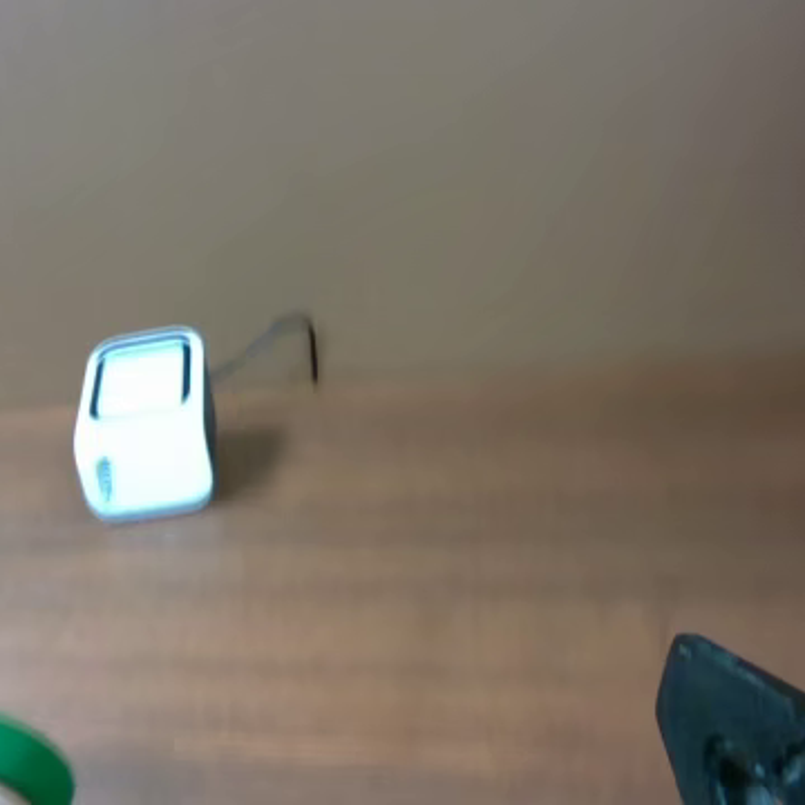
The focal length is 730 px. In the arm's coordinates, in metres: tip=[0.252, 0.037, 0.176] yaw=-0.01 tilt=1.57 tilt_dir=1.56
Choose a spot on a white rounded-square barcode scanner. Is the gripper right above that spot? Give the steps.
White rounded-square barcode scanner: at (146, 434)
Where the gripper would land: below the picture
Gap right in the picture ≈ -0.132 m
Gap up in the picture ≈ 0.357 m
Picture right, in the arm's axes = (cos(yaw), sin(yaw)) = (cos(-0.01), sin(-0.01)) = (1.000, -0.010)
Picture up, in the arm's axes = (-sin(yaw), cos(yaw)) = (0.010, 1.000)
Move = gap right × picture right + gap up × picture up = -0.132 × (1.000, -0.010) + 0.357 × (0.010, 1.000) = (-0.128, 0.358) m
Target = tip + move = (0.252, 0.037) + (-0.128, 0.358) = (0.124, 0.395) m
Length of the move = √((-0.128)² + 0.358²) = 0.380 m
Lined up (within 0.02 m)? 0.380 ≥ 0.02, so no
